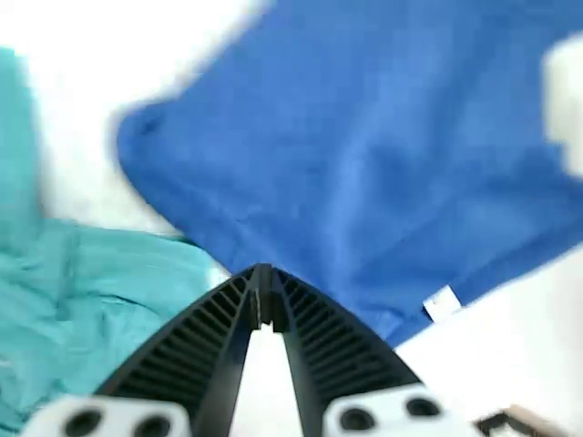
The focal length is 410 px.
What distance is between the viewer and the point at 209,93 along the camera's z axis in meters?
0.16

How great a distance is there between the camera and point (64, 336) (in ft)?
0.56

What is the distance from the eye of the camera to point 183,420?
2.78 inches

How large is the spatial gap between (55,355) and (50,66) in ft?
0.37

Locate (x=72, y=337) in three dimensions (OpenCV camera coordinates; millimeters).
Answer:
(-93, 50, 175)

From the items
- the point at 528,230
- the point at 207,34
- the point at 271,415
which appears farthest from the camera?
the point at 271,415

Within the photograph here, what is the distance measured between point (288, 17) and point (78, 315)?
0.494 ft

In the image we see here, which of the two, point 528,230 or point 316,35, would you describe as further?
point 528,230

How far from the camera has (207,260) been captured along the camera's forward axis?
0.18m

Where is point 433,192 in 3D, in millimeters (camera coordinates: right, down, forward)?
(59, -11, 172)

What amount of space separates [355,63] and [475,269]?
105 mm

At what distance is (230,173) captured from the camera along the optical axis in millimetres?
169

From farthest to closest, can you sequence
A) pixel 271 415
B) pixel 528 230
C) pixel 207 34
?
pixel 271 415 > pixel 528 230 > pixel 207 34

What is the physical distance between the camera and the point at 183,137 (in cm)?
16.3

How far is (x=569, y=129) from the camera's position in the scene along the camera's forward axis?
0.526 feet

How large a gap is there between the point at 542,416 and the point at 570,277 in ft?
0.28

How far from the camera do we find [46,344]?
16.4 centimetres

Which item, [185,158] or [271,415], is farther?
[271,415]

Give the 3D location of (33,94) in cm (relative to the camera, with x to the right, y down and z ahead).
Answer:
(-9.7, -4.8, 15.6)

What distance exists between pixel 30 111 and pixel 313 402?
0.15m

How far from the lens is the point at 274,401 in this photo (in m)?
0.22
